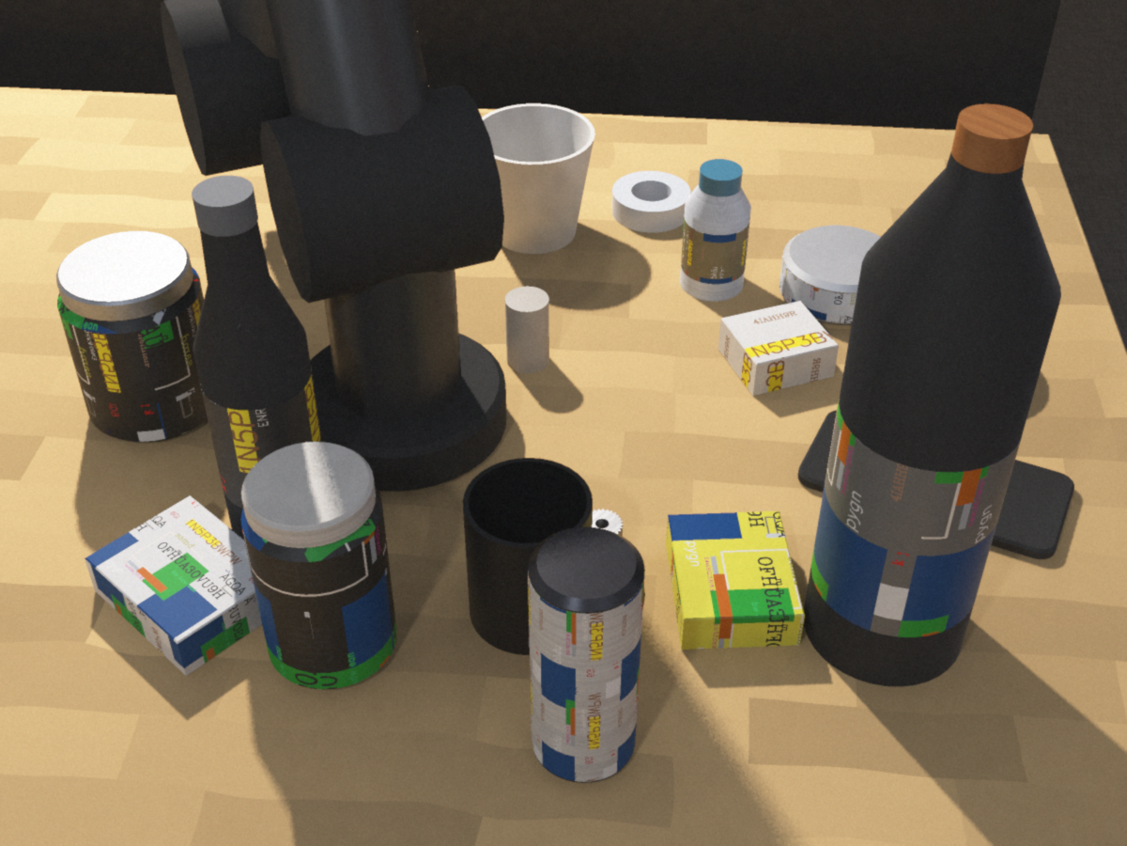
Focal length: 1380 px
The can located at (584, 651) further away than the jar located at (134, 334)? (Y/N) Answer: N.
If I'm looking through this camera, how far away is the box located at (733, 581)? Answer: 0.763 meters.
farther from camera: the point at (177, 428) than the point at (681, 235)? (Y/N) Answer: N.
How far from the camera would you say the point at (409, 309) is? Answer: 0.799 meters.
